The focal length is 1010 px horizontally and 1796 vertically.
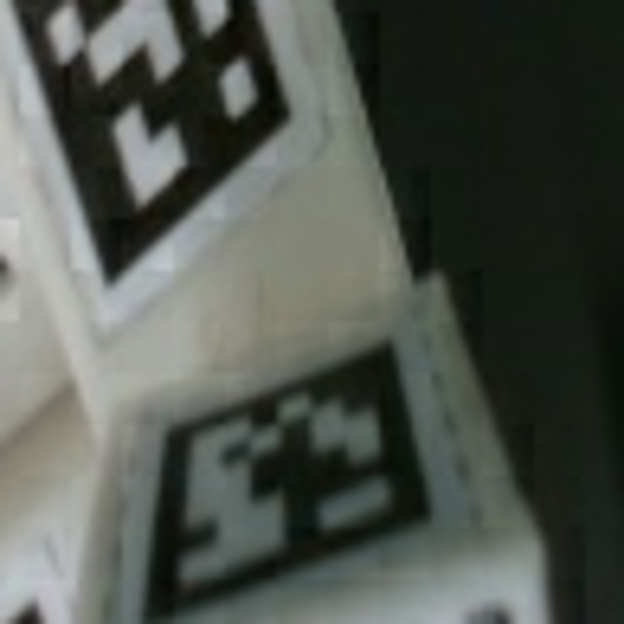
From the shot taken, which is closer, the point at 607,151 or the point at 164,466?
the point at 164,466

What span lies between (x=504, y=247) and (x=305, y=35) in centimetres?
11.6

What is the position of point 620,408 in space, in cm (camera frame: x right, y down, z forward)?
(6.2, 1.1, 20.7)

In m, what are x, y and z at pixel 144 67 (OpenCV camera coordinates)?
(-0.015, -0.013, 0.092)

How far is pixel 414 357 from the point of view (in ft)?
0.272

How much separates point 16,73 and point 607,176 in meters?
0.136

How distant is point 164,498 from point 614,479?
0.492 feet

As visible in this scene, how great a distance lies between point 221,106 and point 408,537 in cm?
3.5

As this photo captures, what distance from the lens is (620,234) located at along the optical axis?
20.1 cm

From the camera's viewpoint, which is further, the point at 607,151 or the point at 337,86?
the point at 607,151

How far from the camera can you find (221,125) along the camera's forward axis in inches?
3.64

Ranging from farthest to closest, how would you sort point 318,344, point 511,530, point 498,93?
point 498,93, point 318,344, point 511,530

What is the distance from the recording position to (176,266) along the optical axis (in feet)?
0.311

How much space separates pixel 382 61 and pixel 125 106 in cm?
10.7

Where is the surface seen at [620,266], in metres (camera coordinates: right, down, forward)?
(0.061, -0.005, 0.202)

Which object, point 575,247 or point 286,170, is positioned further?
point 575,247

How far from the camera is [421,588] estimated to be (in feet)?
0.205

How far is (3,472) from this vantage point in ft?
0.331

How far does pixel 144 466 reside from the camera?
0.082 meters

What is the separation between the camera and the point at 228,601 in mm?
67

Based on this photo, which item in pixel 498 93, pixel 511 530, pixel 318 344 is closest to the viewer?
pixel 511 530

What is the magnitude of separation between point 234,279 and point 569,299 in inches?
4.82

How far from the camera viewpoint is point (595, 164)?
198 millimetres
